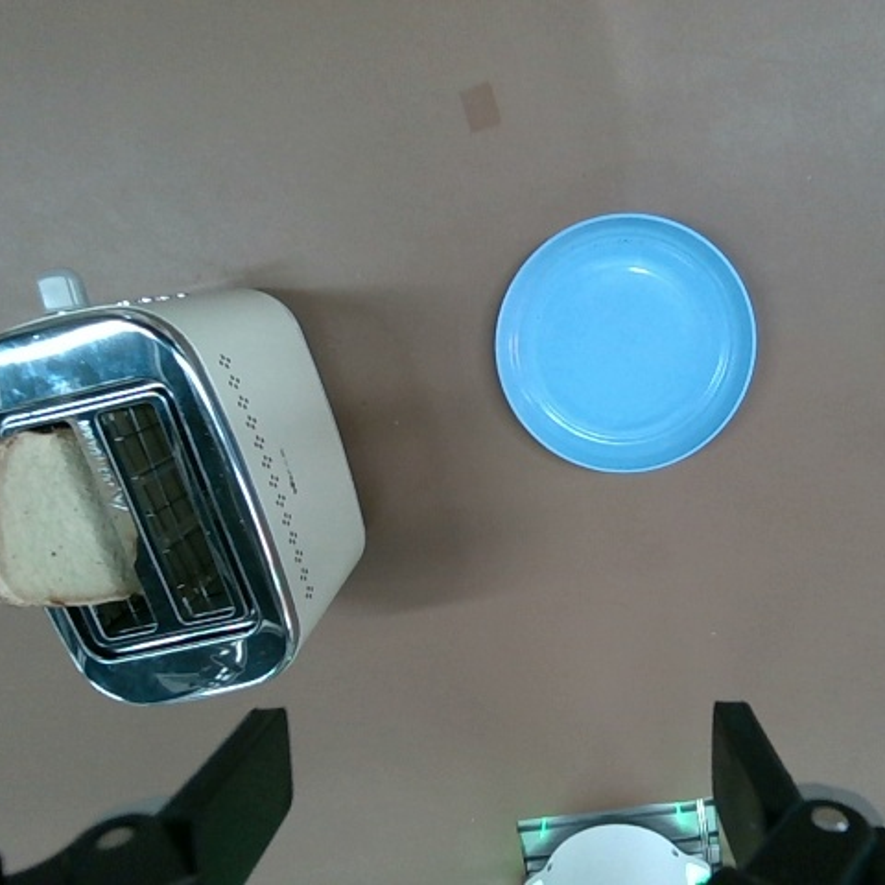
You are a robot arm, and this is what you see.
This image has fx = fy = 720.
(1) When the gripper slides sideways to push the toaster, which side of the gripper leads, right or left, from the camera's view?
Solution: left
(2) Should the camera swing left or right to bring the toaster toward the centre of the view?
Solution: left
